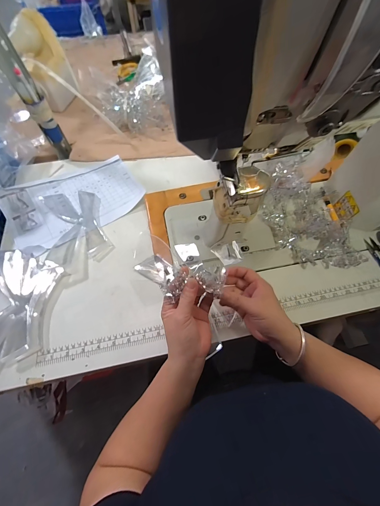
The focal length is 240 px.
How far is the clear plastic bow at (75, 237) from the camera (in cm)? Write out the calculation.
Opposite edges: (61, 193), (72, 285)
Actual size ≈ 19.8 cm
Size in the image = √((72 - 61)² + (285 - 193)²) = 93 px
Depth = focal length · actual size / size in the image = 240 · 19.8 / 93 = 51.1 cm
